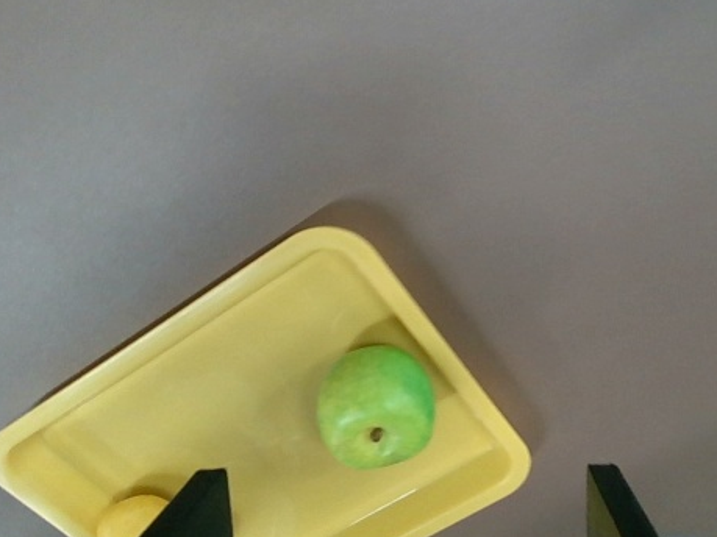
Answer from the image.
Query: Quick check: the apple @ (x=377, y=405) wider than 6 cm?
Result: yes
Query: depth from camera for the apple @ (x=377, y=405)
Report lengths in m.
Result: 0.389 m
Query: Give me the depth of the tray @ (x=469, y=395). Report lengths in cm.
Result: 43.5 cm
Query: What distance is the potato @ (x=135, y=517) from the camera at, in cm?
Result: 46.2 cm
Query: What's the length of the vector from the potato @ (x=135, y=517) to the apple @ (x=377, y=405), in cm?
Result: 23.5 cm
